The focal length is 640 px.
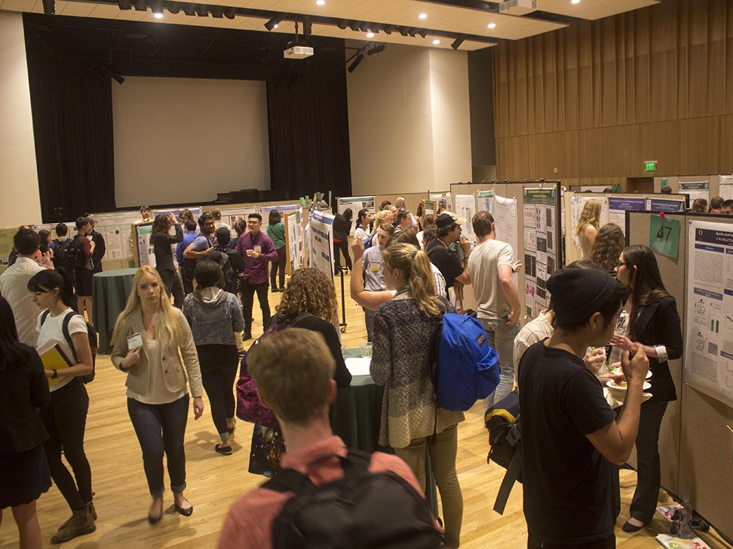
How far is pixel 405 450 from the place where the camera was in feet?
10.1

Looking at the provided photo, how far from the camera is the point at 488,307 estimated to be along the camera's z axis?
489 centimetres

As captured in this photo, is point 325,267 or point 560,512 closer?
point 560,512

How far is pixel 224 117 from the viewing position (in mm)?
17973

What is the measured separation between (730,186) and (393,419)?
775 centimetres

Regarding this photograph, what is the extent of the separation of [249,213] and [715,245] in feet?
37.7

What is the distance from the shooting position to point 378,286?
5.45 m

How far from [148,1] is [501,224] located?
7.58 metres

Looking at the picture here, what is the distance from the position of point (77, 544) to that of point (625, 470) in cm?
352

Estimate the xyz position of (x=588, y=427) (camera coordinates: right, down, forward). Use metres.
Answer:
(0.63, 0.43, 1.82)

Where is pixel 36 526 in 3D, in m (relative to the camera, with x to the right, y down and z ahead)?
(-1.62, 1.24, 3.15)

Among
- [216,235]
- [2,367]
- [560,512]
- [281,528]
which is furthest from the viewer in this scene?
[216,235]

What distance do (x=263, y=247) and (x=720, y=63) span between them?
9.99 meters

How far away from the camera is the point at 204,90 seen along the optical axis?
57.6 feet

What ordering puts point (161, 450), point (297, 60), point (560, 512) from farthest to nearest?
point (297, 60) → point (161, 450) → point (560, 512)

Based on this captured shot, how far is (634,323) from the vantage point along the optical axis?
3273 mm

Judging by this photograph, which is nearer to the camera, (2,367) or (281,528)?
(281,528)

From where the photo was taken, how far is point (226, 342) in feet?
15.3

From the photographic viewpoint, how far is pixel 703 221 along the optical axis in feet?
10.5

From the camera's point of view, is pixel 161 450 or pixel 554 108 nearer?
pixel 161 450

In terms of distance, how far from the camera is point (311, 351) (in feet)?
4.44

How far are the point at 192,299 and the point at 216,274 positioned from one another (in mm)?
285

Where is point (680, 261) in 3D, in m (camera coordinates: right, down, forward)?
(1.69, -0.07, 3.45)
